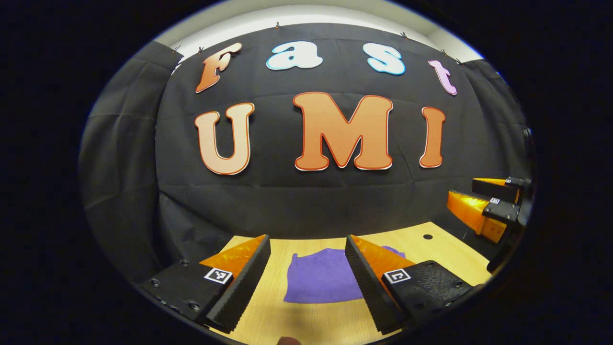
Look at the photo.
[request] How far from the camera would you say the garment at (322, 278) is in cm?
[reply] About 44.8 cm.
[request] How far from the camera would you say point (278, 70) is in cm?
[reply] About 54.3 cm.
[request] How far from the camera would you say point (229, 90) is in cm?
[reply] About 57.6 cm.
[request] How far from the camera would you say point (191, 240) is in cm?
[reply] About 68.8 cm.
